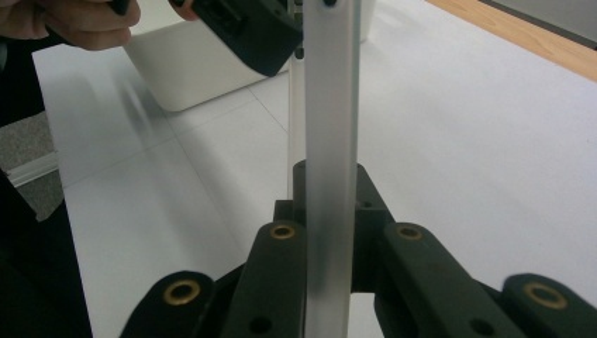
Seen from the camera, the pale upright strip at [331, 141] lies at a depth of 0.07 metres.
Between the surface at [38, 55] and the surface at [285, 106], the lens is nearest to the surface at [285, 106].
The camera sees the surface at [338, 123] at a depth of 0.07 metres.
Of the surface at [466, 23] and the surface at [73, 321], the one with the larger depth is the surface at [466, 23].
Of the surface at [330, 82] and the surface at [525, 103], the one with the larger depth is the surface at [525, 103].
